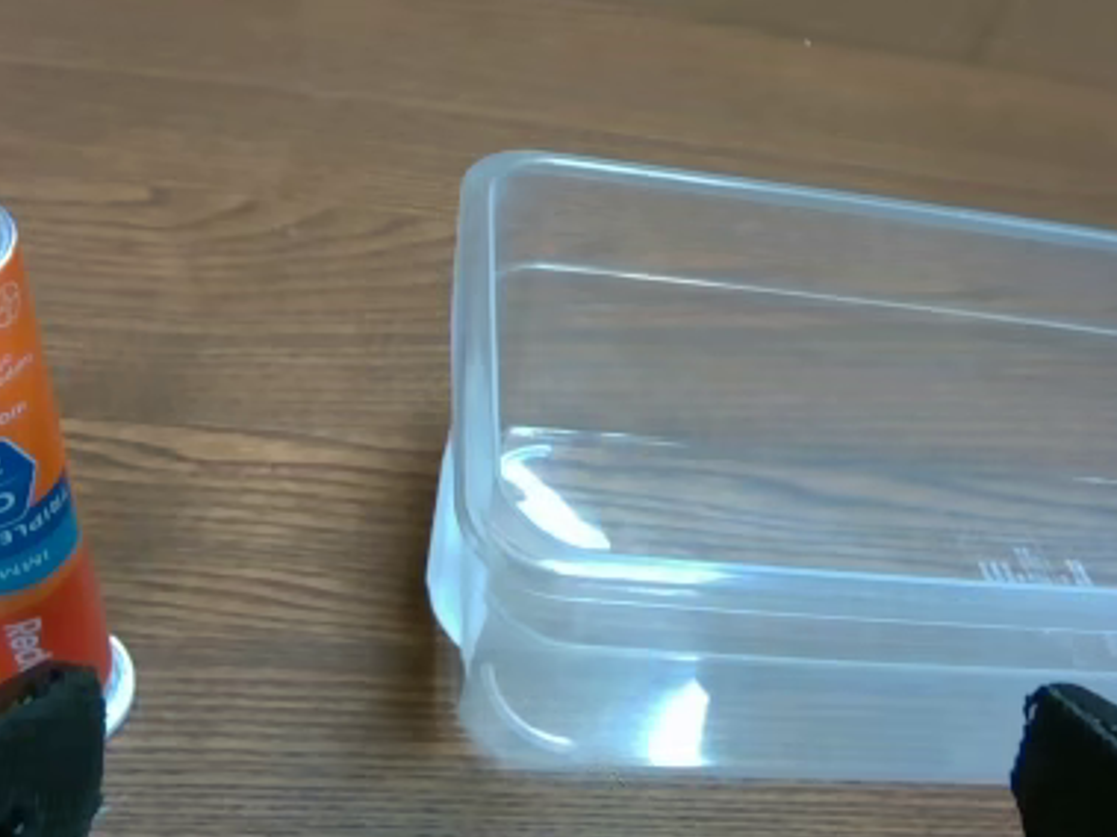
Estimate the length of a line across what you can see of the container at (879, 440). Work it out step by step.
Real span ≈ 15.0 cm
Edges: (957, 780), (982, 217)
Span in the image = √((982 - 957)² + (780 - 217)²) = 564 px
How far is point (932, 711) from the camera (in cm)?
21.9
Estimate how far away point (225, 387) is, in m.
0.30
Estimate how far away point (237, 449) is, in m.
0.29
